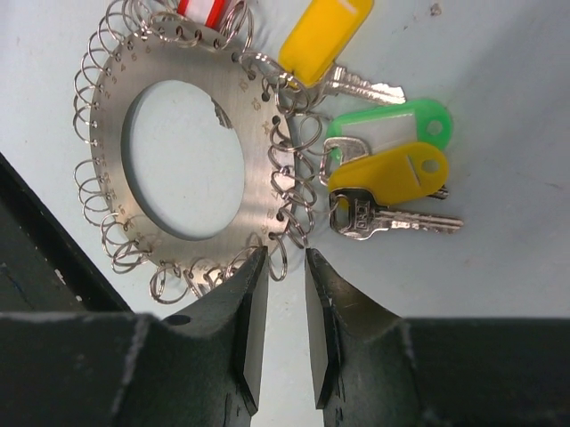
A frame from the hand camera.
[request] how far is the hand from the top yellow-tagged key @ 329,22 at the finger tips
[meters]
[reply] ~0.094 m
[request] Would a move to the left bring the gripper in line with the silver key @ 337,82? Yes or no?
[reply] No
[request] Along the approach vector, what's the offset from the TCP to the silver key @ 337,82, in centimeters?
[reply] ~5.2 cm
